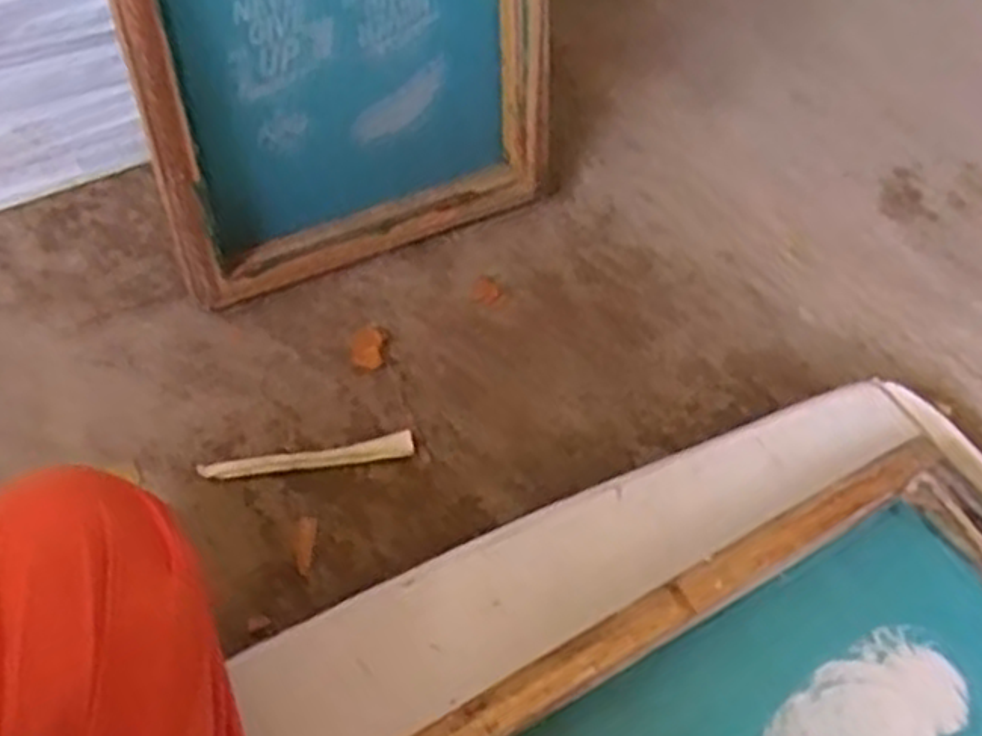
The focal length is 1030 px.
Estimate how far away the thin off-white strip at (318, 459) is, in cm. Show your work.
Opposite edges: (205, 480), (415, 442)
Physical size ≈ 17.1 cm
Size in the image = sqrt((415 - 205)^2 + (480 - 442)^2) = 213 px
Depth = focal length * physical size / size in the image = 1030 * 17.1 / 213 = 82.7 cm
